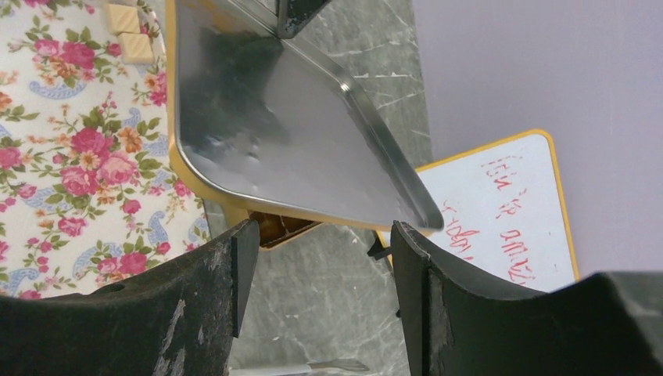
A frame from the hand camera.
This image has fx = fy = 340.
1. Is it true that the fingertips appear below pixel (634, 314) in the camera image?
No.
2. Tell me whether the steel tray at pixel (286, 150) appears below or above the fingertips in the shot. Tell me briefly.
The steel tray at pixel (286, 150) appears above the fingertips in the shot.
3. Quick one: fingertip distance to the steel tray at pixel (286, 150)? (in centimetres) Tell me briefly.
About 5.2 cm from the steel tray at pixel (286, 150).
